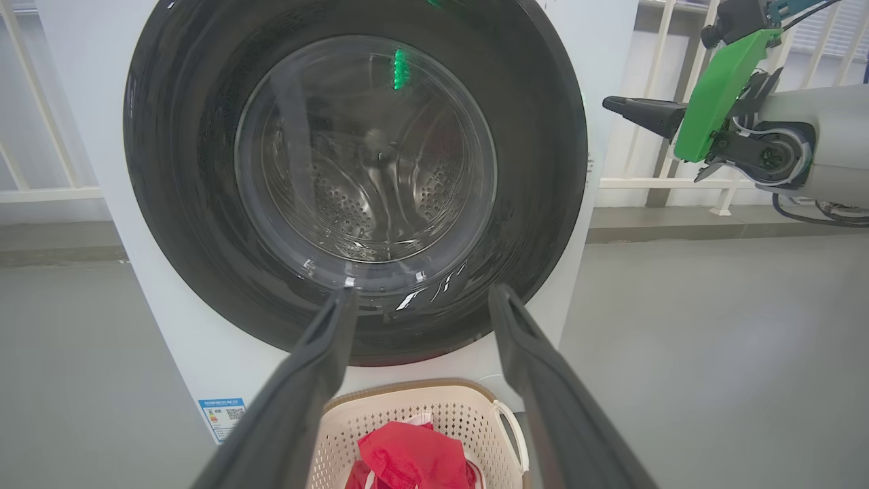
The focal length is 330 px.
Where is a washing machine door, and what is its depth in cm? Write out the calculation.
Location: (182, 170)
Opposite edges: (132, 183), (584, 183)
Apparent span = 584 - 132 = 452 px
Physical span ≈ 45.4 cm
Distance = focal length × physical span / apparent span = 330 × 45.4 / 452 = 33.1 cm
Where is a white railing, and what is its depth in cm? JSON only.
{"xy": [679, 183], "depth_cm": 129.5}
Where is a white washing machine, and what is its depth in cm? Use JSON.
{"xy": [611, 41], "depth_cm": 35.1}
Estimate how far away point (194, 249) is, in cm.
35.2
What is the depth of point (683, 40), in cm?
121.1
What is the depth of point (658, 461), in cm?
52.5
